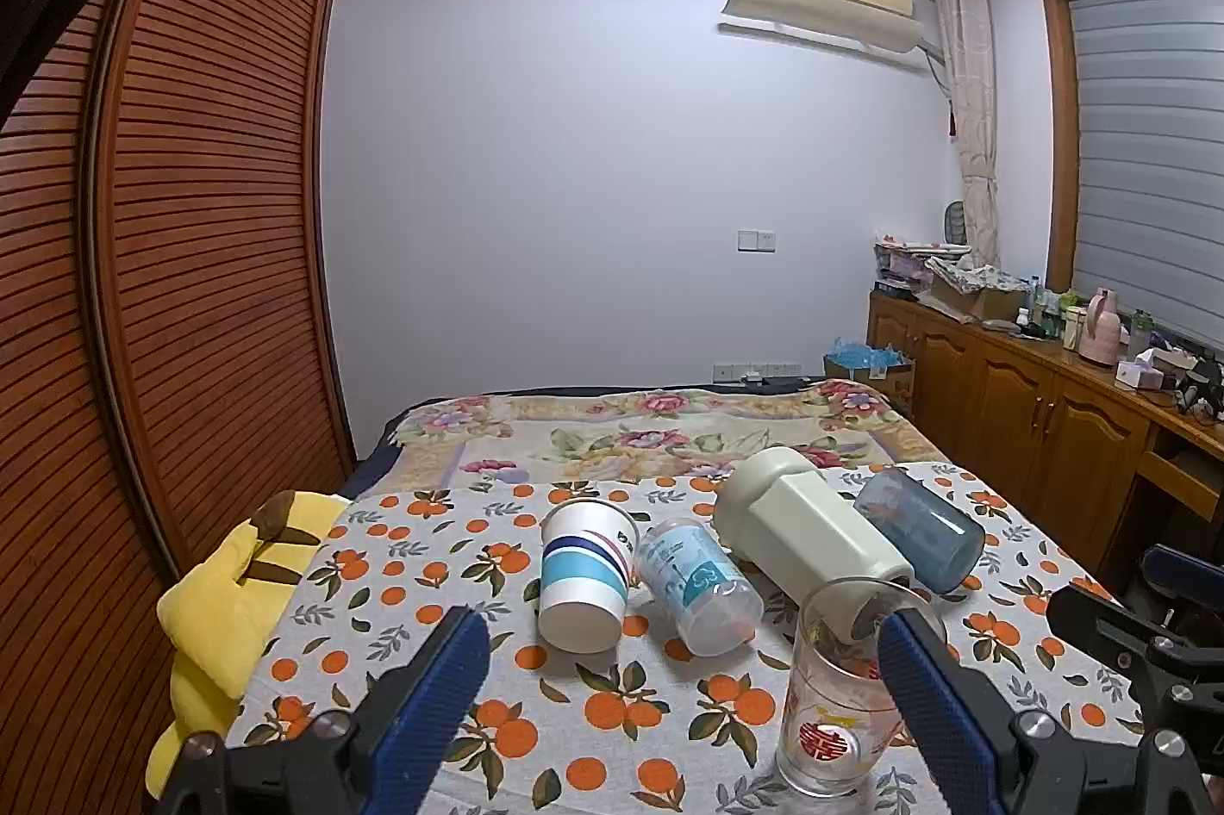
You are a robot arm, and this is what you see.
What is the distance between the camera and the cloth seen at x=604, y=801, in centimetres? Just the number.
22.4
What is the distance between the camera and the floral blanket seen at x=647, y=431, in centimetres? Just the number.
130.6
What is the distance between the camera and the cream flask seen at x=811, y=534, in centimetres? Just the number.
33.0
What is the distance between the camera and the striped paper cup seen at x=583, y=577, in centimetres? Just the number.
30.5
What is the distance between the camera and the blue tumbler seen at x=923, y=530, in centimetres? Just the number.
37.1
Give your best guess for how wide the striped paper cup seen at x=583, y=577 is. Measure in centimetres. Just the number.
5.8
